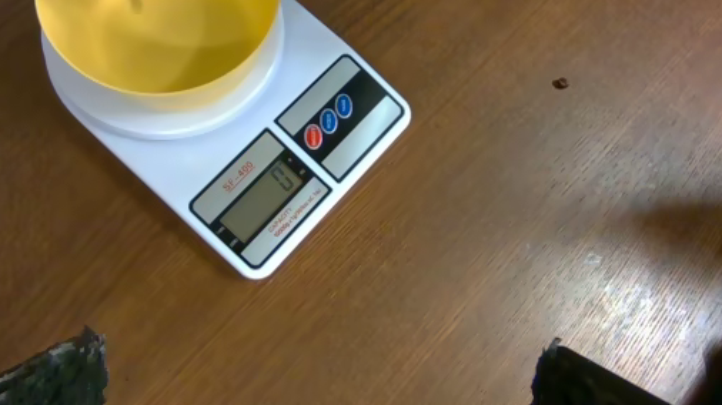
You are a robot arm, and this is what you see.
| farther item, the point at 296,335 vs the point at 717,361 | point at 717,361 |
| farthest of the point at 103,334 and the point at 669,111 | point at 669,111 |
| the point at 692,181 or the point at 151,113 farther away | point at 692,181 |
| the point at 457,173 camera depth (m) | 0.320 |
